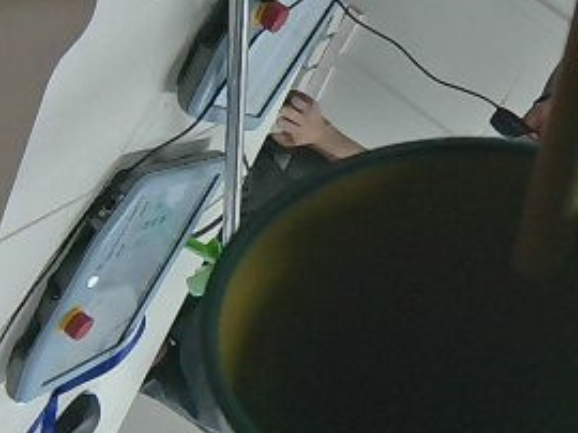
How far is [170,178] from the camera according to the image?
105.3cm

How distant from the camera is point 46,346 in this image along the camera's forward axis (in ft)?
3.444

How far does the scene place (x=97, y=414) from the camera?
1.406 metres

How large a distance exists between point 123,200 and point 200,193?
0.178 metres

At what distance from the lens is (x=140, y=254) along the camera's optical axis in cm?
112.0

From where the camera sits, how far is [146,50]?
881 mm

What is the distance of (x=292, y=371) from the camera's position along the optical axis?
0.588 feet

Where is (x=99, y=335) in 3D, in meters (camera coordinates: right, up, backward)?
(-0.215, -0.136, -1.172)

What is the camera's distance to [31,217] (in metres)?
0.903

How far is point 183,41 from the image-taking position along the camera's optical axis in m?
0.935

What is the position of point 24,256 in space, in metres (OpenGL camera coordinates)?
(-0.240, -0.037, -0.948)

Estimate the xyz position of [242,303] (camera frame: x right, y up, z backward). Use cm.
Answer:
(-0.7, -1.4, -16.4)

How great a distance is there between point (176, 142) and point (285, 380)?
3.022ft

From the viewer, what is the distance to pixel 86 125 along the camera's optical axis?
0.880 metres
